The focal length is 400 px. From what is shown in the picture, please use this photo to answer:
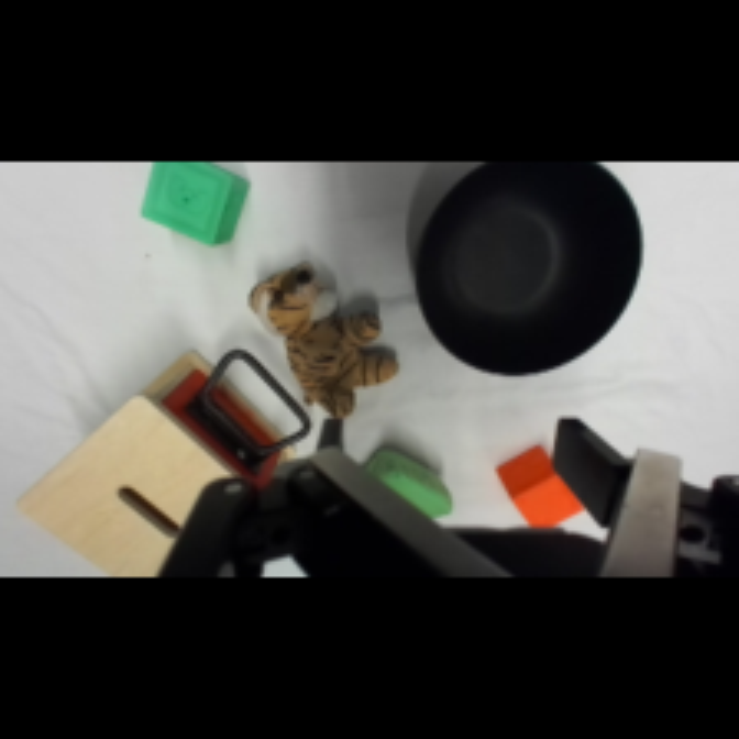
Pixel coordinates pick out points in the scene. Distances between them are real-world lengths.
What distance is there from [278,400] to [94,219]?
0.233m

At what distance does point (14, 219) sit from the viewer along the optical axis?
353 mm

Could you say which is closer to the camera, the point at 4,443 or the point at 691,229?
the point at 691,229

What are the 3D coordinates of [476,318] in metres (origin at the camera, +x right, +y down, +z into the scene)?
(0.101, -0.054, 0.382)

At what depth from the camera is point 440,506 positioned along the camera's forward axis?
15.72 inches

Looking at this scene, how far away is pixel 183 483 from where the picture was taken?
1.067 ft

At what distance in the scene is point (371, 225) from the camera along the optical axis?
36.4cm

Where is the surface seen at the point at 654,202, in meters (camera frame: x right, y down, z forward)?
(0.258, -0.157, 0.363)

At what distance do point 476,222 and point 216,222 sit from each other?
0.223 meters

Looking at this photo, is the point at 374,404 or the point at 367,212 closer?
the point at 367,212

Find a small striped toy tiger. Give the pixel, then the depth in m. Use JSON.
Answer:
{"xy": [324, 341], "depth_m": 0.341}

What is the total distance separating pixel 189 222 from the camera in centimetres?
31.4

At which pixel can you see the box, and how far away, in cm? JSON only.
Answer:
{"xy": [120, 483], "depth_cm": 32.2}

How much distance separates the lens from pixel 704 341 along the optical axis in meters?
0.408

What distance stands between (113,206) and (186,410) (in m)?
0.194

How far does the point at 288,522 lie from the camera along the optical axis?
0.101 metres

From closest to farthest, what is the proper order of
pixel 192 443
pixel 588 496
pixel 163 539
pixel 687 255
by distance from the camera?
1. pixel 588 496
2. pixel 192 443
3. pixel 163 539
4. pixel 687 255

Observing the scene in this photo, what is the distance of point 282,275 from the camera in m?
0.349

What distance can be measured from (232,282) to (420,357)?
0.198m
